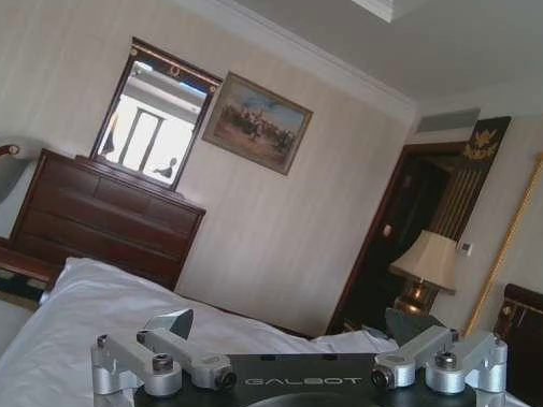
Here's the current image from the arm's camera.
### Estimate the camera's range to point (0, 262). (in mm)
about 1417 millimeters

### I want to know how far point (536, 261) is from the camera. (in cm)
about 229.1 centimeters

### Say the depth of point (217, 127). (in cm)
about 350.6 centimeters

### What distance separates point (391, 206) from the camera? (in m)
about 3.860 meters

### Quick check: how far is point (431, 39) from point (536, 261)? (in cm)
about 154.2 centimeters

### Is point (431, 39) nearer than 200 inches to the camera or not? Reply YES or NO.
YES

